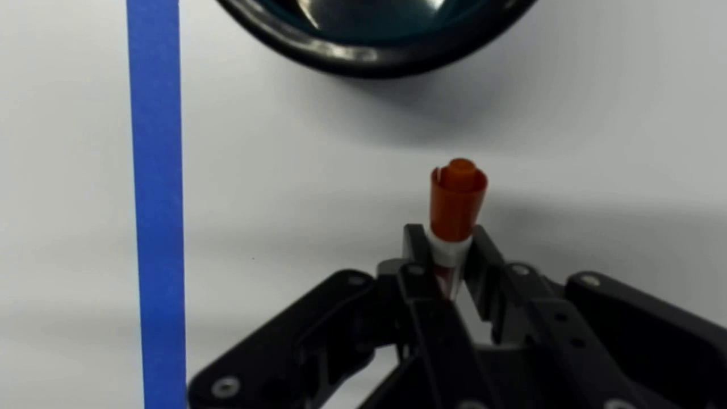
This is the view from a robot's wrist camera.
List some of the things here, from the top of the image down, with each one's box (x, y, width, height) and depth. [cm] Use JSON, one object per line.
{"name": "blue tape strip", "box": [127, 0, 59, 409], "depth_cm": 19.2}
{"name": "black bowl", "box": [218, 0, 318, 78], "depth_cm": 18.7}

